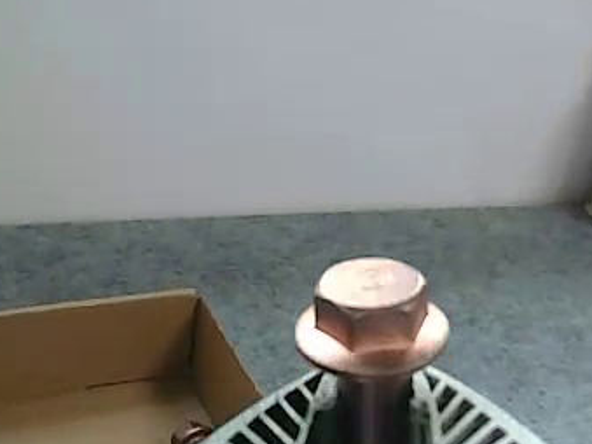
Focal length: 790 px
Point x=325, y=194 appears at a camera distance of 59 centimeters.
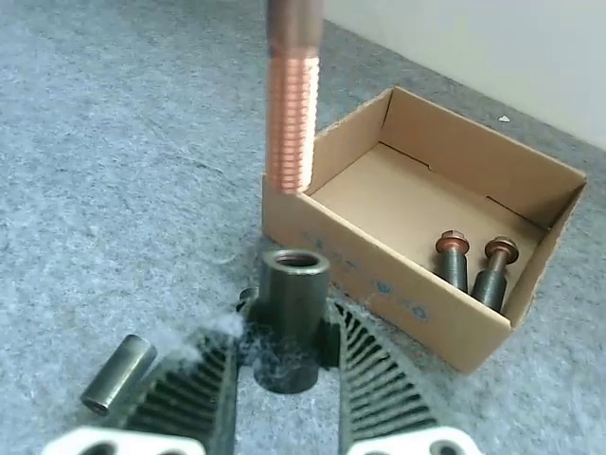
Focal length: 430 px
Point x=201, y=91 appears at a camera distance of 41 centimeters.
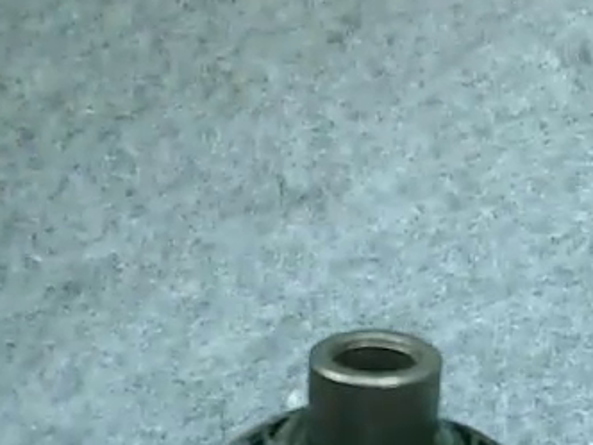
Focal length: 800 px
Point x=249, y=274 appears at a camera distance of 23 centimeters.
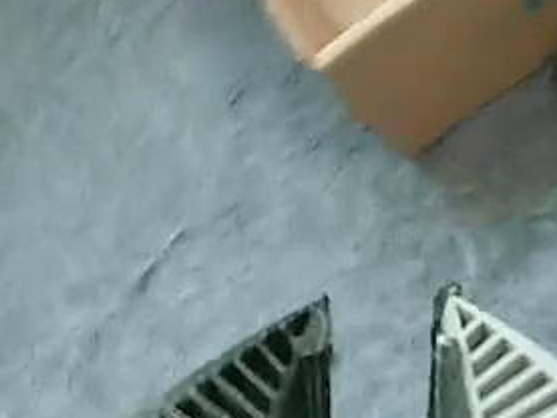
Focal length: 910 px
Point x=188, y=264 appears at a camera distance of 26 centimeters.
